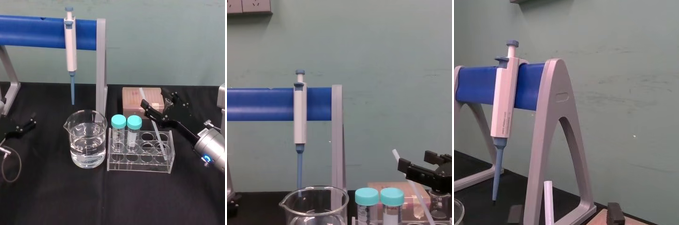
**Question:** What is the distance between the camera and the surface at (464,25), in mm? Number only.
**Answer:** 1078

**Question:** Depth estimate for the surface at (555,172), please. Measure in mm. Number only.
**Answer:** 885

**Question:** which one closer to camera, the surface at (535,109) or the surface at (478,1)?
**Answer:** surface at (535,109)

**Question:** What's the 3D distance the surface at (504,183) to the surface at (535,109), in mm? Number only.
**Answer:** 287

